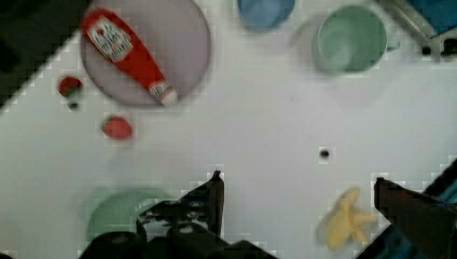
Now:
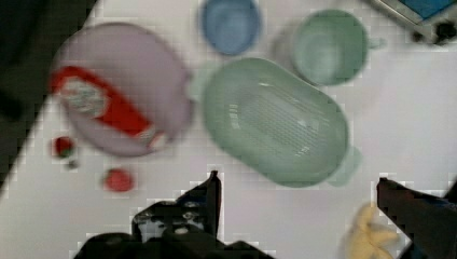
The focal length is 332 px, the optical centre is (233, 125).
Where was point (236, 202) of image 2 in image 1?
hidden
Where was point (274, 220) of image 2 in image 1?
hidden
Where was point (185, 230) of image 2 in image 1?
on the gripper
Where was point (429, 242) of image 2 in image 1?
on the gripper
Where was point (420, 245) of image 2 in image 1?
on the gripper
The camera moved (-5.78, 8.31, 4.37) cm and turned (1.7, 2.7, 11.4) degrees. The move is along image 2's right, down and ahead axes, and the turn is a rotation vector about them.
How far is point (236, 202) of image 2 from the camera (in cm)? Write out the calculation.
Same point in image 1: hidden, so can't triangulate
Estimated depth ≈ 61.5 cm
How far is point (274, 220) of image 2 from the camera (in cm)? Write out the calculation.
Same point in image 1: hidden, so can't triangulate
Estimated depth ≈ 62.0 cm
